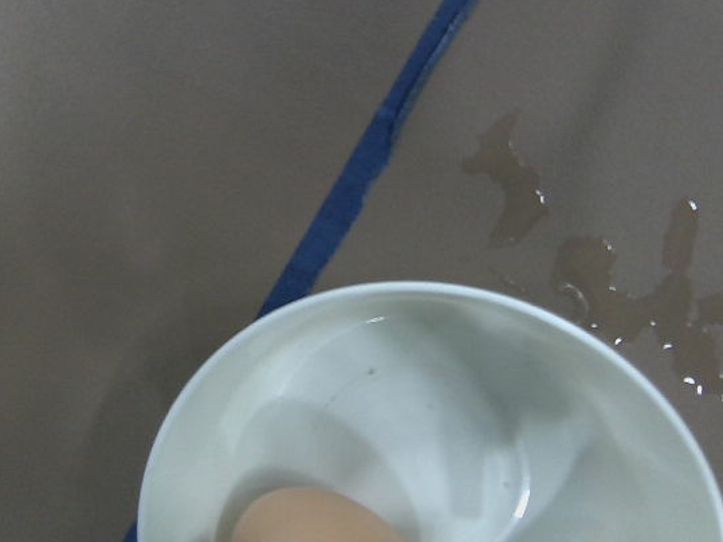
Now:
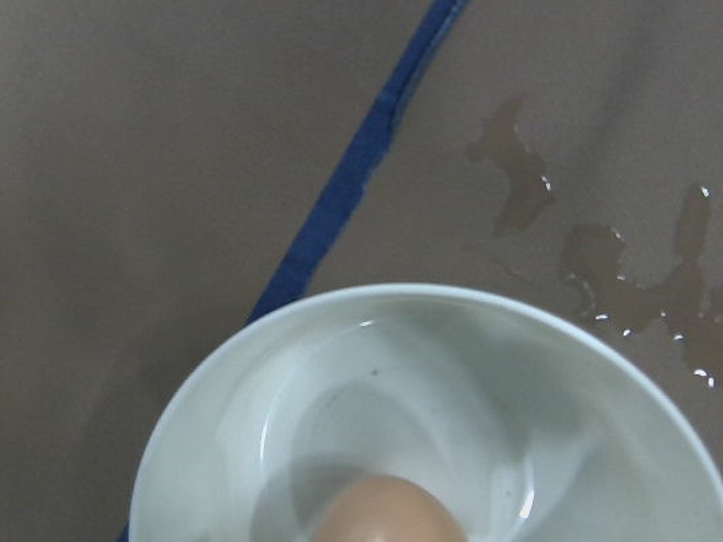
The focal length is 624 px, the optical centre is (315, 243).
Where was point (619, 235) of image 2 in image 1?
[610, 247]
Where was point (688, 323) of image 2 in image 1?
[677, 333]
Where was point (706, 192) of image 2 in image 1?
[693, 206]
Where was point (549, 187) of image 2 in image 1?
[542, 200]
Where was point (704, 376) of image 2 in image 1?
[693, 384]
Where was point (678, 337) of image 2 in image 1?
[667, 346]
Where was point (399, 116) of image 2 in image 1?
[397, 130]
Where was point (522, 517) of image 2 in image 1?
[516, 516]
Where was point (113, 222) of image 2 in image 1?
[118, 231]
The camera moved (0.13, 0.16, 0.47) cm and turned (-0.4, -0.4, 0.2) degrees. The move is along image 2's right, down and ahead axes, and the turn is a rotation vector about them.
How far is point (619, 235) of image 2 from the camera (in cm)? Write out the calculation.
In image 1: (610, 247)
Lens distortion: small
Without the rotation = (610, 247) rotated by (0.4, 0.4, -0.2) degrees = (615, 242)
Shift in y = 242 - 235 = 7 px, too small to triangulate
Estimated depth ~ 15.4 cm
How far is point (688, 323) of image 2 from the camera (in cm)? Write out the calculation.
In image 1: (677, 333)
Lens distortion: small
Without the rotation = (677, 333) rotated by (0.4, 0.4, -0.2) degrees = (683, 328)
Shift in x = 683 - 688 = -5 px, too small to triangulate
Estimated depth ~ 15.3 cm
